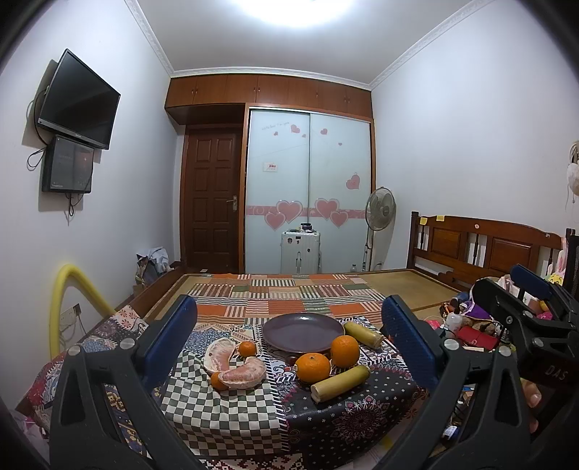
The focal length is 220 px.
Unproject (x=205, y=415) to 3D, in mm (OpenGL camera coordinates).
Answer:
(-127, -276, -232)

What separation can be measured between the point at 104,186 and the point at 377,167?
2764 mm

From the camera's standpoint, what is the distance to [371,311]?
1.024 meters

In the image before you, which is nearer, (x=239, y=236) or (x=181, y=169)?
(x=239, y=236)

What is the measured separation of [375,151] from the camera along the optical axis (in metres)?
2.463

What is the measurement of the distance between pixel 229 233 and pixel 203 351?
2587 mm

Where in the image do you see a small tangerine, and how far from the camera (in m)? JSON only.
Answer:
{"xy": [247, 348], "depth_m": 0.404}

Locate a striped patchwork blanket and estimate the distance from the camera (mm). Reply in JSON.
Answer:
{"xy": [290, 292], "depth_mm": 1286}

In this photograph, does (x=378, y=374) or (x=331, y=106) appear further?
(x=331, y=106)

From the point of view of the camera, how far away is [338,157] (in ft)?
7.976

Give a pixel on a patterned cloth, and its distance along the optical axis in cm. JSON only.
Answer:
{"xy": [217, 409], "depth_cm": 24.8}

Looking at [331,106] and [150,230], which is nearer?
[150,230]

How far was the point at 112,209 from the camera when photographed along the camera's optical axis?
4.312 feet

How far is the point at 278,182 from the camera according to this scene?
238.1cm

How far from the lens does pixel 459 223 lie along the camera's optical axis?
4.022ft

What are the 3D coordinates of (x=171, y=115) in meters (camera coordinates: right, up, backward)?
(-1.528, 1.521, -2.277)

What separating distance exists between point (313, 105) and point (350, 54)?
30.60 inches

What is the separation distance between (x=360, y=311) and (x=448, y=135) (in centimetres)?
145.3

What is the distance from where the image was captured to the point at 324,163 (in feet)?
7.938

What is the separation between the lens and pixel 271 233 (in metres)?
2.421
